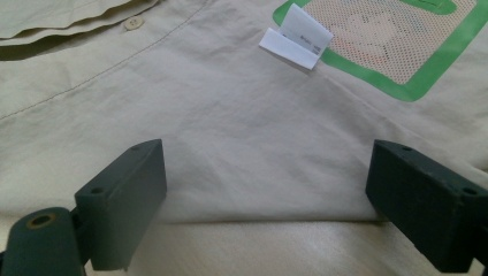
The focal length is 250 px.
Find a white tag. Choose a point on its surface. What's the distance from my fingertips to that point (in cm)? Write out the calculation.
Where the fingertips would meet: pixel (263, 152), depth ≈ 11.2 cm
White tag: pixel (300, 41), depth ≈ 12.3 cm
Forward = object depth - fingertip depth = 12.3 - 11.2 = 1.1 cm
Right of the fingertips ≈ 1.9 cm
Down from the fingertips ≈ -5.4 cm
Straight-line distance = √(forward² + right² + down²) = √(1.1² + 1.9² + (-5.4)²) = 5.8 cm
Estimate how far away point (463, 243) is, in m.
0.059
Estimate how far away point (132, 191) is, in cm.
6.3
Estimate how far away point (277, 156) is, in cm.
10.4
